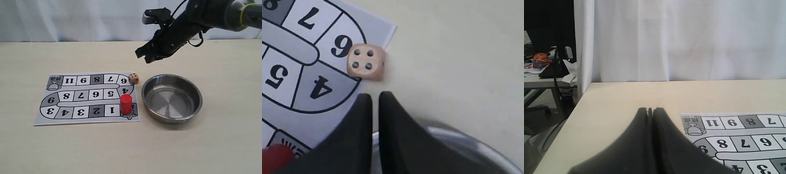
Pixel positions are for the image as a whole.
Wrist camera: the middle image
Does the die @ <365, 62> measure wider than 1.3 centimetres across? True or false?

True

